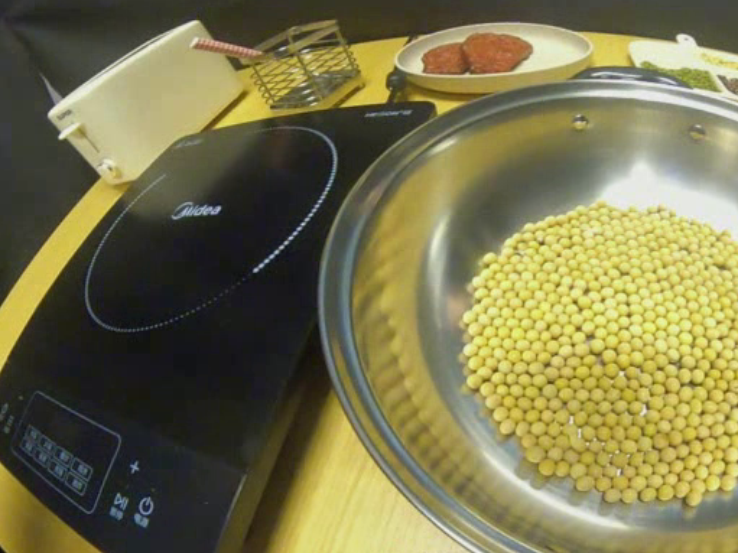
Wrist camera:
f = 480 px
Query: For the log: distance between the wide steel pot at [405, 322] and the spot at [122, 241]?
Result: 0.240 meters
Query: Looking at this photo, what's the depth of the white toaster at [137, 106]?
Result: 0.444 meters
Query: What is the direct line distance between the black induction cooktop at [159, 322] and the white toaster at [137, 106]?
Result: 0.361 meters
Query: Find the distance between the spot at [480, 269] and the camera.
Result: 0.221 meters
Query: What is the distance between the camera and the black induction cooktop at [159, 322]?
Result: 0.232 meters
Query: distance camera the spot at [308, 231]
Result: 0.243 meters
Query: Can you tell how far the wide steel pot at [405, 322] is from the camera?
Result: 0.188 meters
Query: So how far away from us is the spot at [223, 526] in this picture?
Result: 0.143 meters
